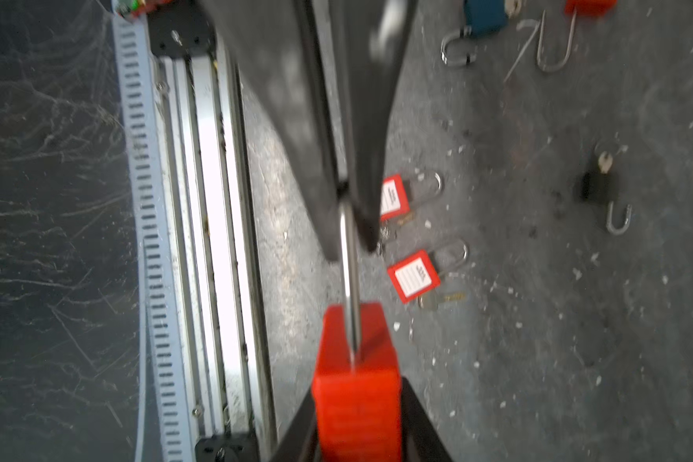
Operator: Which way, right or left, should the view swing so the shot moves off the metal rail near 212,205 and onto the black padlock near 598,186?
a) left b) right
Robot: b
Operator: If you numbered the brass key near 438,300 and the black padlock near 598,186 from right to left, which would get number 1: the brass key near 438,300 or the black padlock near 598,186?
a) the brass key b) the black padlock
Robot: b
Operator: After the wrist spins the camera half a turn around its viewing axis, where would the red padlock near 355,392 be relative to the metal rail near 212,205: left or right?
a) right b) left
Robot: b
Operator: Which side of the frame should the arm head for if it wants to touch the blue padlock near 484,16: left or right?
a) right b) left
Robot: a
